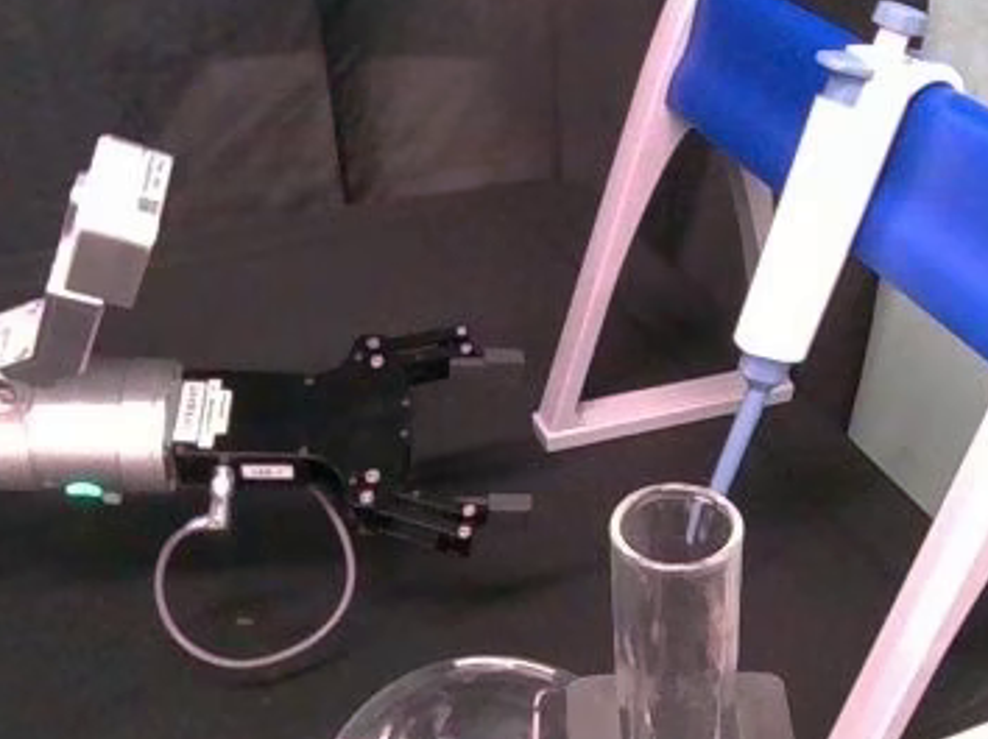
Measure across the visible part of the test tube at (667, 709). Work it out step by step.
Real size: about 1.4 cm
Edges: (620, 709), (732, 709)
Apparent size = 732 - 620 = 112 px
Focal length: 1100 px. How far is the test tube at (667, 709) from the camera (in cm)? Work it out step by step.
Depth = focal length * real size / apparent size = 1100 * 1.4 / 112 = 13.8 cm
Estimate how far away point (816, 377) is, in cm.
111.1
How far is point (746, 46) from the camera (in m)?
0.486
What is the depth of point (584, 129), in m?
0.933
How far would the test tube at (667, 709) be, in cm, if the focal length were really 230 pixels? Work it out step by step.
Depth = focal length * real size / apparent size = 230 * 1.4 / 112 = 2.9 cm
